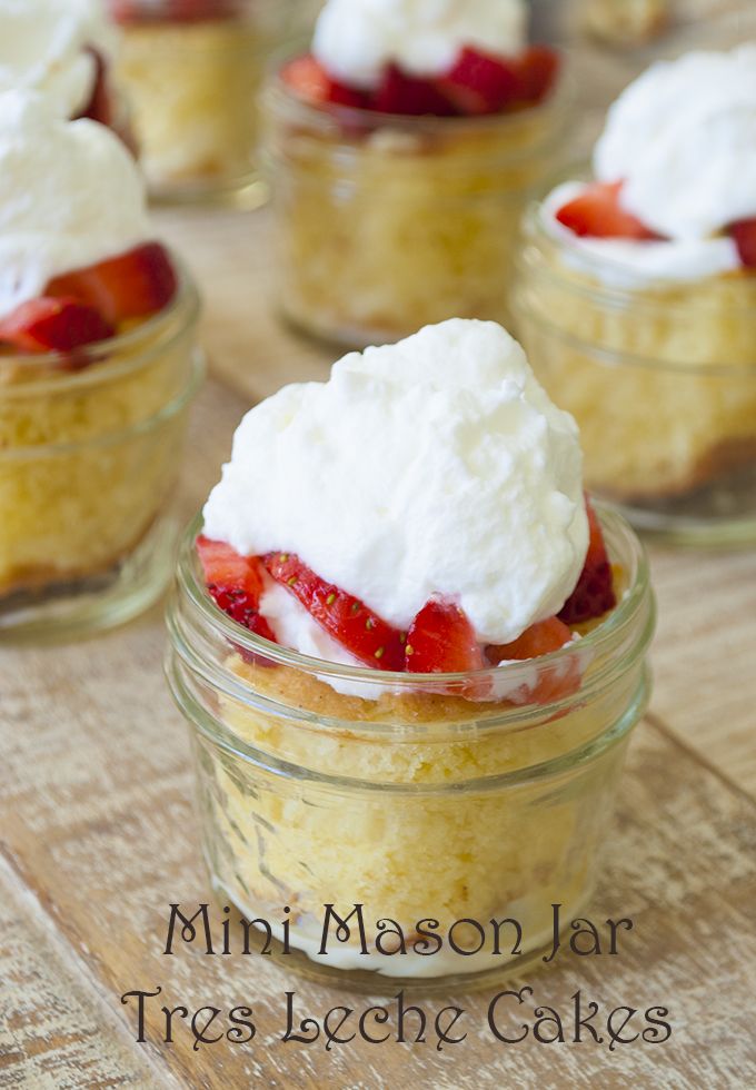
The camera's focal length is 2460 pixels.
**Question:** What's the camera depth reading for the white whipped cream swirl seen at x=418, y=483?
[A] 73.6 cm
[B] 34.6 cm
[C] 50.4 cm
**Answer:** [B] 34.6 cm

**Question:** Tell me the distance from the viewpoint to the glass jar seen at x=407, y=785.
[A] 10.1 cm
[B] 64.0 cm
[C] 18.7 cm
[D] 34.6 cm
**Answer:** [D] 34.6 cm

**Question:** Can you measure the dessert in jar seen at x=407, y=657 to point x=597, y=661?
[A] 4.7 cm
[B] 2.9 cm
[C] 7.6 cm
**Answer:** [B] 2.9 cm

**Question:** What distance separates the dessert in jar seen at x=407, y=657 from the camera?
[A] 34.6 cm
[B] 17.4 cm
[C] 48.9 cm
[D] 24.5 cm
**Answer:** [A] 34.6 cm

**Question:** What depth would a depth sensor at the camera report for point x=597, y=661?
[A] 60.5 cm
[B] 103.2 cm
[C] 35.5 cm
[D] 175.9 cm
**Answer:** [C] 35.5 cm

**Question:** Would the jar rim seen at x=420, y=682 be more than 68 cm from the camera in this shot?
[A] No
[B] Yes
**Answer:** [A] No

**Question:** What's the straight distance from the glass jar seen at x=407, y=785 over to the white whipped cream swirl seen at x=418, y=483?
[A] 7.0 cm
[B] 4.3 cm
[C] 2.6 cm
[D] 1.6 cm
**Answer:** [B] 4.3 cm

